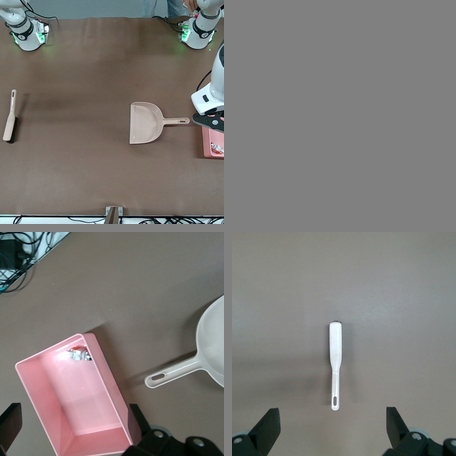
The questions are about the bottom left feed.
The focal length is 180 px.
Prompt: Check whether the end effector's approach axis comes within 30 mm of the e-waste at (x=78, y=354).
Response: yes

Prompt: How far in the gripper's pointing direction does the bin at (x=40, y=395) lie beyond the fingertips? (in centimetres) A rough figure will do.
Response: 39 cm

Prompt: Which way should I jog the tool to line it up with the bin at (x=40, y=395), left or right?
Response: left

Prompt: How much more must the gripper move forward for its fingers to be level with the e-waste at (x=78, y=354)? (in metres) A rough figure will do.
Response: 0.35 m

